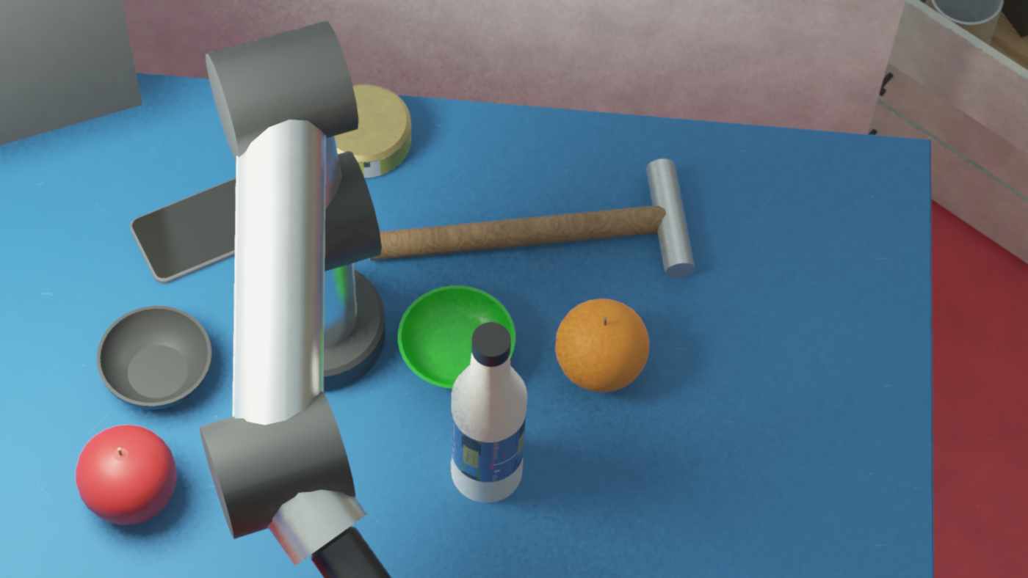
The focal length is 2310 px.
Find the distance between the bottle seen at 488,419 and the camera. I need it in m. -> 1.82 m.
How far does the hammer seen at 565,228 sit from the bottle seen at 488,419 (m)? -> 0.29 m.
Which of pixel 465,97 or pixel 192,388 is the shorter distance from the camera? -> Pixel 192,388.
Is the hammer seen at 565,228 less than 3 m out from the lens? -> Yes.
